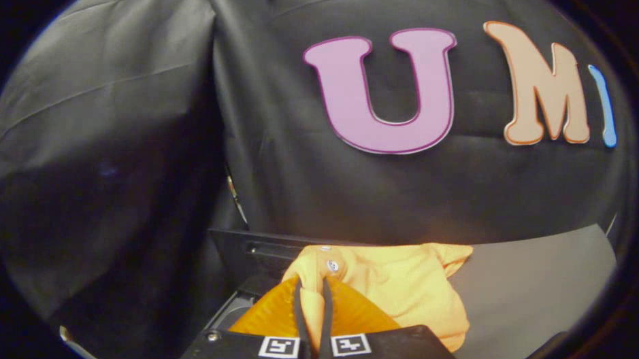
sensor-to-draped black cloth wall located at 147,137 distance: 327 millimetres
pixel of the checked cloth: not in the image
